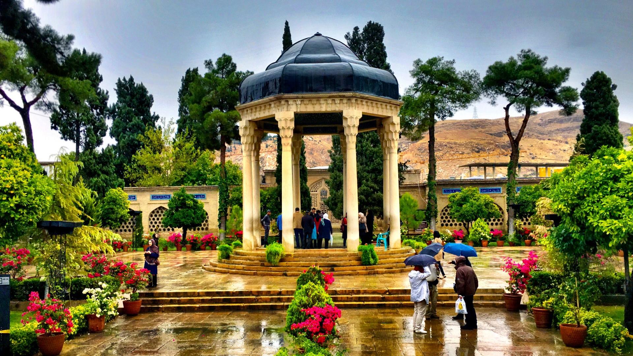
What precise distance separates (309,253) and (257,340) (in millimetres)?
7222

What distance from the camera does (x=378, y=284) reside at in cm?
1370

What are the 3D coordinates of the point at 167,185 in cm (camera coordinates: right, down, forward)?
(-1161, 55, 4150)

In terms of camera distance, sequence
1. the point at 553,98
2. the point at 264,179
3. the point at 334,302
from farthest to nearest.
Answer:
the point at 264,179
the point at 553,98
the point at 334,302

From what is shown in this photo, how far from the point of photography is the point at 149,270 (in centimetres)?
1405

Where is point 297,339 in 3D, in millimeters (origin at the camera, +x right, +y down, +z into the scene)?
(-252, 2188, 7199)

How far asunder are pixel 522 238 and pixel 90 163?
2461cm

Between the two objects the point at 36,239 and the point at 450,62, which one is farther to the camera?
the point at 450,62

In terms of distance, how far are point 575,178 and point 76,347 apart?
30.1 feet

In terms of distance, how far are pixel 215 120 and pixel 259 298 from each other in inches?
818

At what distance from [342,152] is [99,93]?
21616 millimetres

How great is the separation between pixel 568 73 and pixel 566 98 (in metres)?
1.52

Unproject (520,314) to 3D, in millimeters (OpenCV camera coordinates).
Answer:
(4444, 2966, 11578)

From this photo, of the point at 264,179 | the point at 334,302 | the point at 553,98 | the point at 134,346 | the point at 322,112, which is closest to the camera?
the point at 134,346

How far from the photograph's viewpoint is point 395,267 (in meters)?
16.4

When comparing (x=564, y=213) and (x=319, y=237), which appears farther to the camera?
(x=319, y=237)

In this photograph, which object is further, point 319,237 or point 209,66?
point 209,66

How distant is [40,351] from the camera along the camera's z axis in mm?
8789

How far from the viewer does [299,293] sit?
28.5 feet

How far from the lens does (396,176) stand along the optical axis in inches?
701

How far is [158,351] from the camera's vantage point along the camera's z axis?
877cm

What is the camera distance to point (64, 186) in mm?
13664

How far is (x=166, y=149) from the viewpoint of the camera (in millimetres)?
42781
